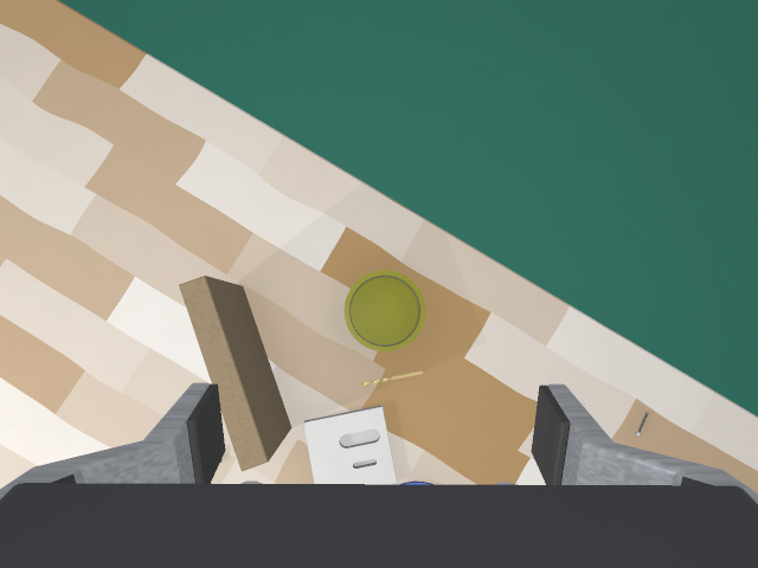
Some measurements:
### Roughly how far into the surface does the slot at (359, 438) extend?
Approximately 0.3 in.

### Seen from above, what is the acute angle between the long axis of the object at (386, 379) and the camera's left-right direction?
Approximately 12 degrees.

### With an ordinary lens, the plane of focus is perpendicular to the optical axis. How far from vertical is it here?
Approximately 86 degrees.

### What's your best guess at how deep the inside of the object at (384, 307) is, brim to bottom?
Approximately 0.7 in.

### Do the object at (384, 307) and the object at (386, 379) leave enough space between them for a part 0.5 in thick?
Yep.

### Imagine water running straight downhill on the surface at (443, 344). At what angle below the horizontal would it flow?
Approximately 0 degrees.

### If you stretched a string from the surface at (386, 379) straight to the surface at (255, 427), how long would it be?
Approximately 5.8 in.

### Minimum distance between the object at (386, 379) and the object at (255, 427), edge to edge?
Approximately 2.9 in.

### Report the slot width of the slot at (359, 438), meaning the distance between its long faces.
Approximately 0.5 in.

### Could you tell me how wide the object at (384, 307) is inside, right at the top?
Approximately 2.6 in.

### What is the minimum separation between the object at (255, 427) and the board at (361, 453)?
Approximately 0.5 in.

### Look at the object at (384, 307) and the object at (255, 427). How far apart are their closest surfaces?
Approximately 3.2 in.

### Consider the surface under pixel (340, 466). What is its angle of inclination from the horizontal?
Approximately 0 degrees.

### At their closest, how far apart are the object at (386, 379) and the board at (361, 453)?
Approximately 0.8 in.

